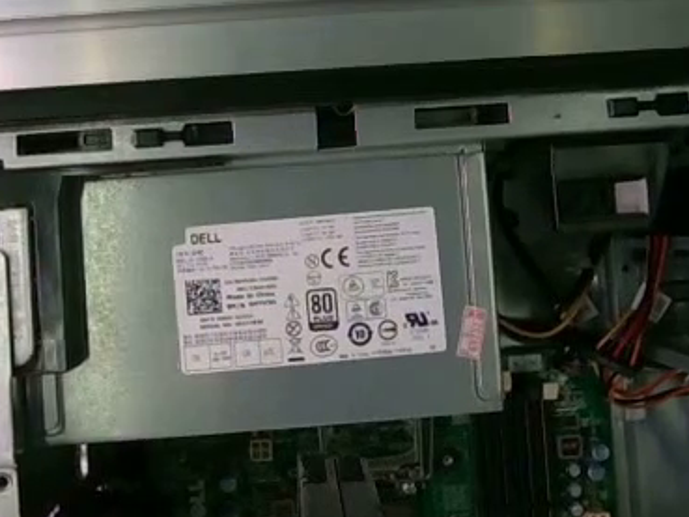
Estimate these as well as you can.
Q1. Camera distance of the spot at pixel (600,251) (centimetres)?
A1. It's roughly 33.0 cm from the lens.

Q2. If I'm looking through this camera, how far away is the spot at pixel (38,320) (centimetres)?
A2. 19.9 cm.

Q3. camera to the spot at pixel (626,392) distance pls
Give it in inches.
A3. 14.1 in, roughly.

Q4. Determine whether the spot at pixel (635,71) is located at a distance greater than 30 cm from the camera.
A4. No

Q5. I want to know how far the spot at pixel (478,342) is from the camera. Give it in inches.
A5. Estimated at 8.7 in.

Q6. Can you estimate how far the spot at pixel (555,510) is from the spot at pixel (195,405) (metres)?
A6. Around 0.222 m, point to point.

